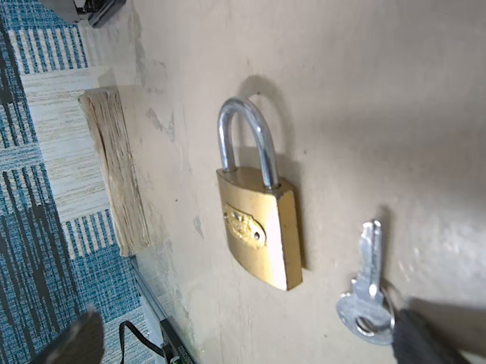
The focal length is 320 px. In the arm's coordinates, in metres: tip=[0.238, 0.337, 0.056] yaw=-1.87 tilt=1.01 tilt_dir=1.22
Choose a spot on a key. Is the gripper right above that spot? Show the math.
Key: pixel (364, 313)
Spot straight below the gripper: (341, 274)
Gap right in the picture: about 0.012 m
Gap up in the picture: about -0.007 m
Picture right, in the arm's axes = (cos(yaw), sin(yaw)) = (cos(-1.87), sin(-1.87)) = (-0.295, -0.956)
Picture up, in the arm's axes = (-sin(yaw), cos(yaw)) = (0.956, -0.295)
Move = gap right * picture right + gap up * picture up = 0.012 * (-0.295, -0.956) + (-0.007) * (0.956, -0.295) = (-0.010, -0.009) m
New position = tip + move = (0.238, 0.337) + (-0.010, -0.009) = (0.228, 0.328) m
Distance to move = sqrt((-0.010)^2 + (-0.009)^2) = 0.013 m
Lined up (within 0.02 m)? 0.013 < 0.02, so yes
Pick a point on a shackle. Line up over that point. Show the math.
Shackle: pixel (243, 106)
Spot straight below the gripper: (341, 274)
Gap right in the picture: about -0.047 m
Gap up in the picture: about 0.049 m
Picture right, in the arm's axes = (cos(yaw), sin(yaw)) = (cos(-1.87), sin(-1.87)) = (-0.295, -0.956)
Picture up, in the arm's axes = (-sin(yaw), cos(yaw)) = (0.956, -0.295)
Move = gap right * picture right + gap up * picture up = -0.047 * (-0.295, -0.956) + 0.049 * (0.956, -0.295) = (0.061, 0.030) m
New position = tip + move = (0.238, 0.337) + (0.061, 0.030) = (0.299, 0.367) m
Distance to move = sqrt(0.061^2 + 0.030^2) = 0.068 m
Lined up before the move (within 0.02 m)? 0.068 >= 0.02, so no
